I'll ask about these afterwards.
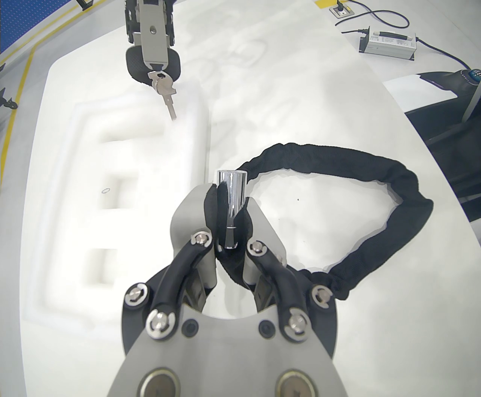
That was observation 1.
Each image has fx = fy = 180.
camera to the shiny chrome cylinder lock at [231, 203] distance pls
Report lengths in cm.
11.1 centimeters
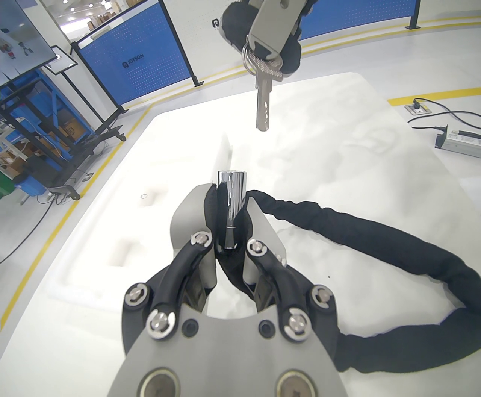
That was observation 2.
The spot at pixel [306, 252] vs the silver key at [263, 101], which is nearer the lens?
the silver key at [263, 101]
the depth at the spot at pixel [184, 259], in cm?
7.5 centimeters
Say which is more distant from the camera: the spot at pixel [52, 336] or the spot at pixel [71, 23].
the spot at pixel [71, 23]
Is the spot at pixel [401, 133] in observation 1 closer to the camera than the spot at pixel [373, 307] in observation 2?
no
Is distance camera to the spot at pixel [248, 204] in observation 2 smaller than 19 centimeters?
yes
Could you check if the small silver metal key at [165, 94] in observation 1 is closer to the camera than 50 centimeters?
yes
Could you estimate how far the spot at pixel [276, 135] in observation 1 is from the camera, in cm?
23.8 centimeters
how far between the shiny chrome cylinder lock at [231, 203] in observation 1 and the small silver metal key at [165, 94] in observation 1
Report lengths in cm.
17.9 centimeters
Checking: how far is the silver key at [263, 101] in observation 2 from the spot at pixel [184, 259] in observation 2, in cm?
9.9 centimeters
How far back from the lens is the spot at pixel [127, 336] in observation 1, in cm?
5.9 centimeters
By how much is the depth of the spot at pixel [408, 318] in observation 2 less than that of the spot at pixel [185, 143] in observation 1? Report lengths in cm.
7.9 centimeters
